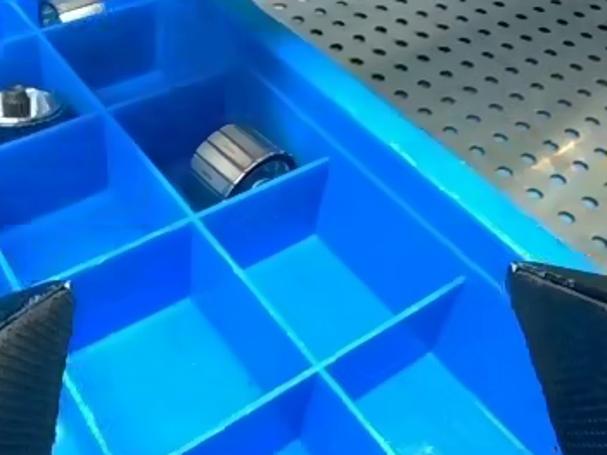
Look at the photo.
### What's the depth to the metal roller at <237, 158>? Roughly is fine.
21 cm

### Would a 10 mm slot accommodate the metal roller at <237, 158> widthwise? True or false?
False

